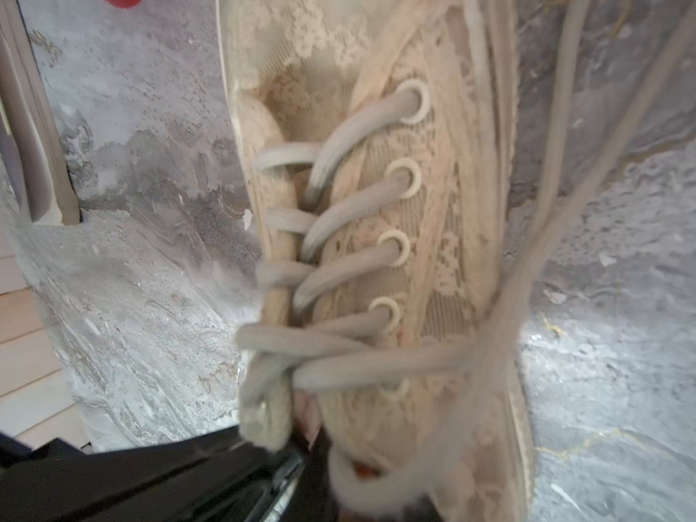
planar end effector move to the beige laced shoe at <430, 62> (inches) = right by 0.7; up by 3.8
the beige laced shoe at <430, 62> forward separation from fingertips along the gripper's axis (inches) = 1.2
